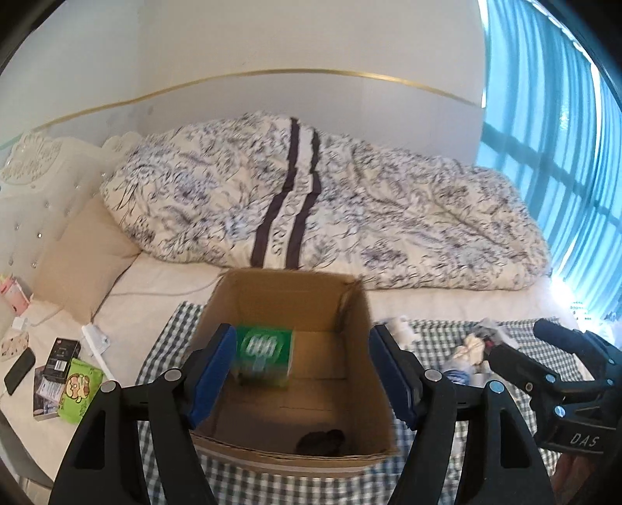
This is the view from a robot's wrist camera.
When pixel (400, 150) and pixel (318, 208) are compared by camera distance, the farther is pixel (400, 150).
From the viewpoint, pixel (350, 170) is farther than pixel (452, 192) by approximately 15 cm.
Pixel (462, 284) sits 53 cm from the camera.
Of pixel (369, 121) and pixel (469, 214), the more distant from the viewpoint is pixel (369, 121).
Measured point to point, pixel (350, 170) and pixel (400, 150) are 24 cm apart.
